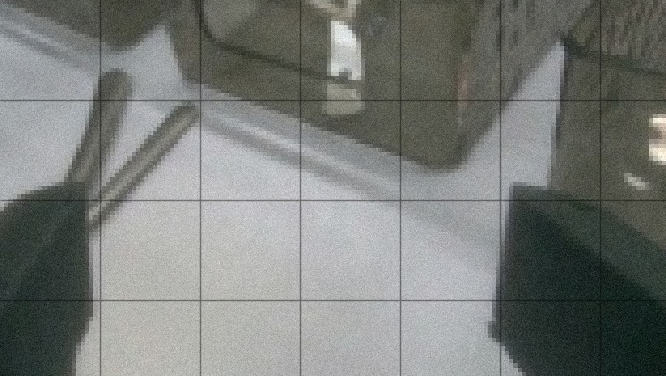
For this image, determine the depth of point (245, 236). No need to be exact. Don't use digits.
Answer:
ten inches
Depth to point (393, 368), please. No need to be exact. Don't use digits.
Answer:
eight inches
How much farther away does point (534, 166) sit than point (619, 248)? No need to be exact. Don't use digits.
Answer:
seven inches
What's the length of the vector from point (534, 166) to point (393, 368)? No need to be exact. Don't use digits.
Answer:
four inches
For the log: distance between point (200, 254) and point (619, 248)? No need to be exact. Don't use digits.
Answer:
seven inches
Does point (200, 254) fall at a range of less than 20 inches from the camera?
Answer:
yes
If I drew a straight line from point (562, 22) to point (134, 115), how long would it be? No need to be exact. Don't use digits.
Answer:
eight inches
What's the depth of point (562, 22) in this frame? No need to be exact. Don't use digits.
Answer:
twelve inches
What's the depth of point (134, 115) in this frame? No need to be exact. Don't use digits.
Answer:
twelve inches
